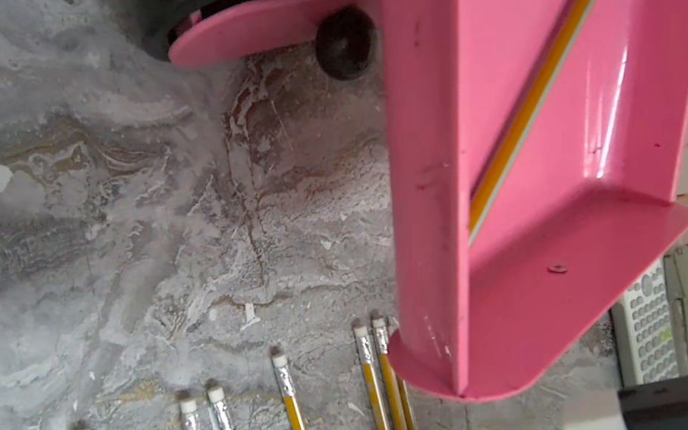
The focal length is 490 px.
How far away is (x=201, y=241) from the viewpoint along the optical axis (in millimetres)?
220

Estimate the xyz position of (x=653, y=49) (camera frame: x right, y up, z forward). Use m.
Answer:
(0.129, 0.064, 0.241)

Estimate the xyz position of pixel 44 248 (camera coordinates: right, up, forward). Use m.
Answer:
(-0.117, -0.012, 0.177)

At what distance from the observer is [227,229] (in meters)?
0.230

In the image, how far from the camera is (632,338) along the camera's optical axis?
0.446m

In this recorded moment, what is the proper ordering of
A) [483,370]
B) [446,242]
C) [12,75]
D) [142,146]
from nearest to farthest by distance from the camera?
1. [446,242]
2. [483,370]
3. [12,75]
4. [142,146]

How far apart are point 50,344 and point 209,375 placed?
0.227 feet

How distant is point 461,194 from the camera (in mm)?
129

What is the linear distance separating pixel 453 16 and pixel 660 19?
163 mm

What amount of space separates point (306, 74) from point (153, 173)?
103 mm

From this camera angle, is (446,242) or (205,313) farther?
(205,313)

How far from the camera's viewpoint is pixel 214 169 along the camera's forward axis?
0.755 ft

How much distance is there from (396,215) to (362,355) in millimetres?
140

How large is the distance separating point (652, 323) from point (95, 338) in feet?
1.537

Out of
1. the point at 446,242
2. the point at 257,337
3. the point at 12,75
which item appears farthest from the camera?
the point at 257,337

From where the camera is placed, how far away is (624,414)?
0.186m

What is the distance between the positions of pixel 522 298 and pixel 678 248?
0.391 metres

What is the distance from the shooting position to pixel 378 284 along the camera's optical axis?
0.287m

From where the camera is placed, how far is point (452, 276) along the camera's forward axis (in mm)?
138

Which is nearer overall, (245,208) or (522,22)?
(522,22)

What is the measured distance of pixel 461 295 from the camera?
0.138 metres

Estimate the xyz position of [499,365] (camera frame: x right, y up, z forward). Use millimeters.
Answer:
(48, -45, 160)

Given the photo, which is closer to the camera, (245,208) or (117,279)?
(117,279)
